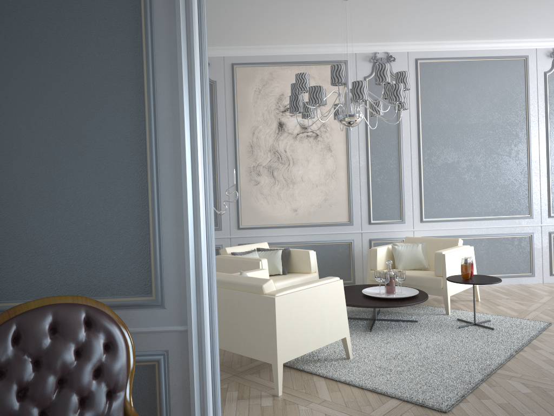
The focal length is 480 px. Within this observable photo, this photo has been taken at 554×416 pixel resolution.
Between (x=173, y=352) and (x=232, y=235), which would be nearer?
(x=173, y=352)

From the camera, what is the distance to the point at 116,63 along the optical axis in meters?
1.67

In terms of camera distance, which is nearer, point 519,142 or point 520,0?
point 520,0

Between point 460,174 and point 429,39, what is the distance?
1528mm

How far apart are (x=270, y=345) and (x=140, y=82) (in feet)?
5.50

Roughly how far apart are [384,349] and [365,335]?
0.35 metres

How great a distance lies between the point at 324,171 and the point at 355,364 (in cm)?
266

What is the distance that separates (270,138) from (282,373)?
3.11 m

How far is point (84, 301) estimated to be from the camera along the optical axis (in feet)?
5.05

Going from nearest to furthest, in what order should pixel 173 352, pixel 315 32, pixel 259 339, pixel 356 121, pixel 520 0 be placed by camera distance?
1. pixel 173 352
2. pixel 259 339
3. pixel 356 121
4. pixel 520 0
5. pixel 315 32

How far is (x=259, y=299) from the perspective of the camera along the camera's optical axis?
2793 millimetres

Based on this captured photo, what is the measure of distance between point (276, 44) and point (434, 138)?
6.73 ft

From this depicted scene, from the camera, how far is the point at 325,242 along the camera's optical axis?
17.6 ft

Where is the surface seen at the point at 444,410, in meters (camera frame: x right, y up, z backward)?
(0.84, -1.06, -2.41)

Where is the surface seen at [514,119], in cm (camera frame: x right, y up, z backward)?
(269, 91, -543)

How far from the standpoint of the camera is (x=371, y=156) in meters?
5.37

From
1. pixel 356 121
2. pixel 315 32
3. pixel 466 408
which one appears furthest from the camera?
pixel 315 32

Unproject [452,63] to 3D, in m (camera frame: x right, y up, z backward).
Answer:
(1.97, 1.53, -5.39)

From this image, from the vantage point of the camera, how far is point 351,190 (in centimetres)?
537

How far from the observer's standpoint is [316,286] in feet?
9.83

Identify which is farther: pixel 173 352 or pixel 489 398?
pixel 489 398

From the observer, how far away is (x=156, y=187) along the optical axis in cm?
167

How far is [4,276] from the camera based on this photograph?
1.67 m
